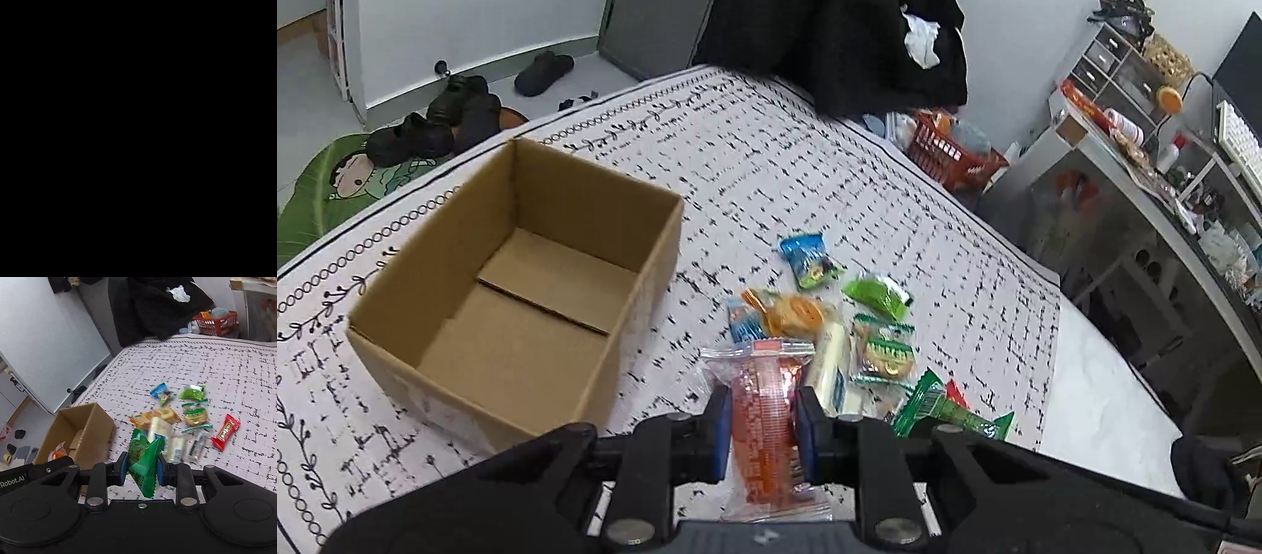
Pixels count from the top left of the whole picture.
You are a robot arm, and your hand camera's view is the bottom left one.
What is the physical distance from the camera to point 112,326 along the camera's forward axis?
1.350 m

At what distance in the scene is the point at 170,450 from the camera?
27.9 centimetres

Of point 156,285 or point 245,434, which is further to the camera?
point 156,285

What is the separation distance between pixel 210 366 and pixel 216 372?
1.37 inches

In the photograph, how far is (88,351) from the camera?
4.869 feet

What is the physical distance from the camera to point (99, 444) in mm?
336

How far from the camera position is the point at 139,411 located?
16.23 inches

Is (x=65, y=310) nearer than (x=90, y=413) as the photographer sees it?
No

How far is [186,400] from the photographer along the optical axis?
1.201 ft

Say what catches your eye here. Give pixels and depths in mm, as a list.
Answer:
- green snack packet (143,460): 128 mm
- red basket (214,323): 460 mm
- long cream packet (159,432): 276 mm
- red bar (225,431): 259 mm

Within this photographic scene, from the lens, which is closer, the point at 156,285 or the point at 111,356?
the point at 156,285

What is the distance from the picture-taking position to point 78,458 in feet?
0.905

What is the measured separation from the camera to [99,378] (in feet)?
1.970

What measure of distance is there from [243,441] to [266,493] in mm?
242

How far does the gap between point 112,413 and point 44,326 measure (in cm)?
123.5

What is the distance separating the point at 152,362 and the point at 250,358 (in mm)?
322

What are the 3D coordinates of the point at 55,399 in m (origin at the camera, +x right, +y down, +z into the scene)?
(-0.787, -0.151, 1.350)

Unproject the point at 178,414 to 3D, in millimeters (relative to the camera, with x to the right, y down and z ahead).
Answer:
(92, -3, 353)
